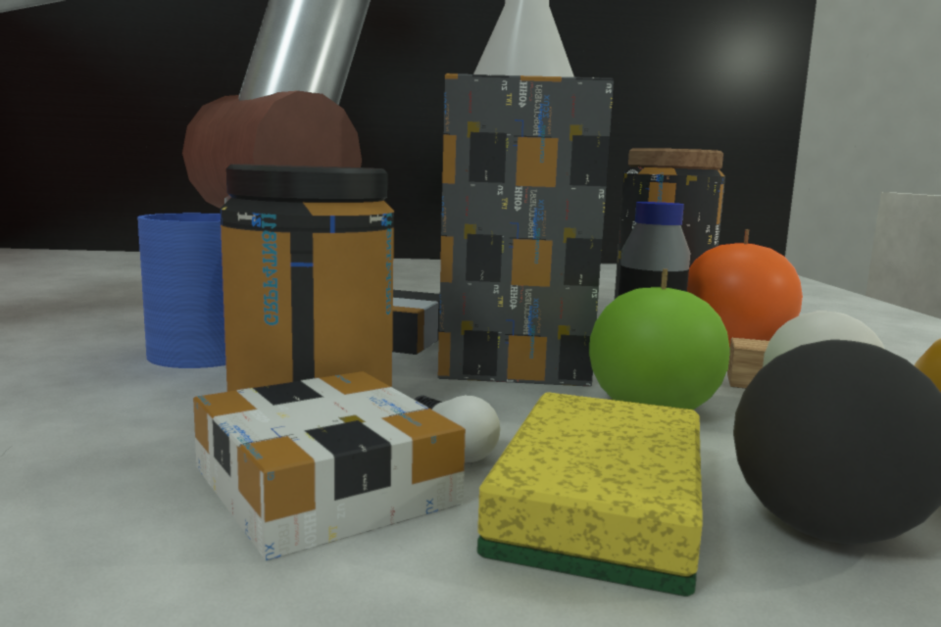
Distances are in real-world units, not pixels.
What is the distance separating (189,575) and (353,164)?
40.6 cm

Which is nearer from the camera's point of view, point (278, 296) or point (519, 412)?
point (278, 296)

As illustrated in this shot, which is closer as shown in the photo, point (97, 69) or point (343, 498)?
point (343, 498)

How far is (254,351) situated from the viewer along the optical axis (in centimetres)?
32.0

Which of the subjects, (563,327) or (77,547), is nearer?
(77,547)

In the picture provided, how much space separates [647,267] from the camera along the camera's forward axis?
17.89 inches

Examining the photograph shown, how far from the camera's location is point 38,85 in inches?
33.97

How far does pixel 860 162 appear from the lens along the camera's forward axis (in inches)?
140.51

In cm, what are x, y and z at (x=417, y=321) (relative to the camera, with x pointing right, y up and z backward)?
(-3.4, -0.5, -46.1)

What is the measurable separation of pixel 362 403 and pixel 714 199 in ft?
1.285

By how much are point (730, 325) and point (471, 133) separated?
0.727 feet

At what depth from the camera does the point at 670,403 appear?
0.344 meters

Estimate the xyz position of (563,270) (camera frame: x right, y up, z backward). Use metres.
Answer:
(0.051, 0.024, -0.398)

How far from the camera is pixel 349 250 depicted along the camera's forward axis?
0.315 meters

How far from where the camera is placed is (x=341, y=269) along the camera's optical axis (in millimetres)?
315

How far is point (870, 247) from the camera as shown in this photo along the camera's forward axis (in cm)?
367.3

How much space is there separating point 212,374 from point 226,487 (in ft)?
0.567
